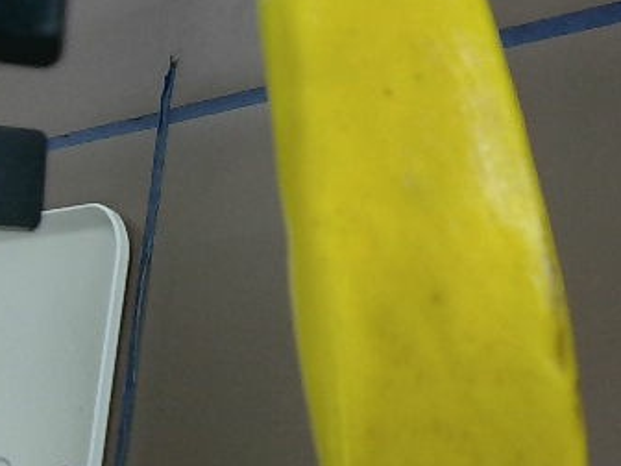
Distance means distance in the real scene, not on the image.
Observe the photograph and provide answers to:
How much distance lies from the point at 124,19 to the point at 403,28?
1.630ft

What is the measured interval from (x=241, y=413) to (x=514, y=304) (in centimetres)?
34.7

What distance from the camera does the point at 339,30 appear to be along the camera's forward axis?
116mm

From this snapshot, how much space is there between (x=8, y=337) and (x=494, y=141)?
525 millimetres

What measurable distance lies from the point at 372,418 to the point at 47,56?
0.105 meters

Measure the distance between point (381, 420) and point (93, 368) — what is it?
0.437 metres

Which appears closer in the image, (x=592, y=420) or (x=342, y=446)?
(x=342, y=446)

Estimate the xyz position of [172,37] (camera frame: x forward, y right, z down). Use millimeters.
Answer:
(542, -87, -124)

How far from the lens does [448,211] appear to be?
0.365ft

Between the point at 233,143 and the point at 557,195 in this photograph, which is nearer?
the point at 557,195

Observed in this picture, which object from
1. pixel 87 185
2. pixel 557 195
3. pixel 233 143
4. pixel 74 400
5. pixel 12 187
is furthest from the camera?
pixel 87 185

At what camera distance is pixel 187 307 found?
48.2 cm

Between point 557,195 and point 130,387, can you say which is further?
point 130,387

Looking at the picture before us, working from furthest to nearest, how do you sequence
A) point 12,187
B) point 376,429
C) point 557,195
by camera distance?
1. point 557,195
2. point 12,187
3. point 376,429

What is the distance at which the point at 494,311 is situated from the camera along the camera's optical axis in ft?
0.359

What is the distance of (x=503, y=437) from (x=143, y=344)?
16.20 inches

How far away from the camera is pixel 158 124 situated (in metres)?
0.533

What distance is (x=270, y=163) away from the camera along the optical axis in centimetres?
46.4

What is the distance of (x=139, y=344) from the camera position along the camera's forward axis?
501 millimetres

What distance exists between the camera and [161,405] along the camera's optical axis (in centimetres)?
47.9

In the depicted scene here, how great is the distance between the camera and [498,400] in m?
0.108

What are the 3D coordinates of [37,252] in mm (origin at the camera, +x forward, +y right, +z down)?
(581, -180, 12)

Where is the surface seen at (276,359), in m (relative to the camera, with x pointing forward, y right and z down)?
(0.433, -0.017, 0.063)
